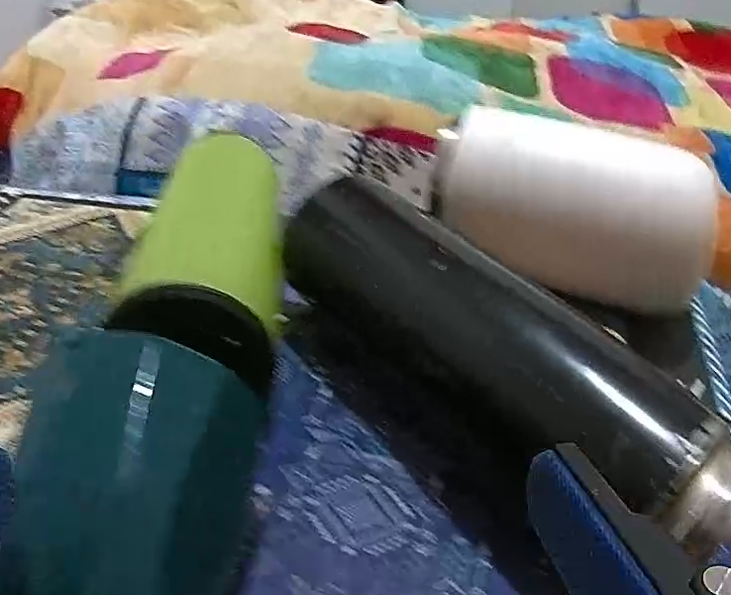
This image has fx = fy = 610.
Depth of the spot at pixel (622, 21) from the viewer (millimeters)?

Roughly 946 millimeters from the viewpoint.

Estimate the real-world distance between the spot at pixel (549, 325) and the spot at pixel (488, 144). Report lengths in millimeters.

119 millimeters

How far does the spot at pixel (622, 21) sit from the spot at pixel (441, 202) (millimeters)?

About 907 millimeters apart.

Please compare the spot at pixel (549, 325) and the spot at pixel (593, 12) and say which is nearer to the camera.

The spot at pixel (549, 325) is nearer.

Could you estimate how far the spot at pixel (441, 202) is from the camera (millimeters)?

That's 282 millimeters.

